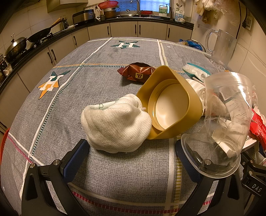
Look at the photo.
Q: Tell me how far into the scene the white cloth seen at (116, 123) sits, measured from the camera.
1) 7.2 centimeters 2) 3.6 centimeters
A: 1
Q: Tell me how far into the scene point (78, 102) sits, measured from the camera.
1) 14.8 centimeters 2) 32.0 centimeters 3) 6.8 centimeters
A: 1
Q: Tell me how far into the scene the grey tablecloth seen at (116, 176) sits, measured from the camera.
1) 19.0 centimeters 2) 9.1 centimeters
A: 2
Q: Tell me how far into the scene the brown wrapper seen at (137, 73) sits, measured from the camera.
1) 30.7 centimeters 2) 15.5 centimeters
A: 2
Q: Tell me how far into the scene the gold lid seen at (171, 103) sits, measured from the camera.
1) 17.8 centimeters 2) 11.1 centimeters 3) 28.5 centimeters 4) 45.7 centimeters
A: 2
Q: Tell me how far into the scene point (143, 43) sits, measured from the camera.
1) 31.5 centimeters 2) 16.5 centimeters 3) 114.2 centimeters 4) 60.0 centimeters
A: 1
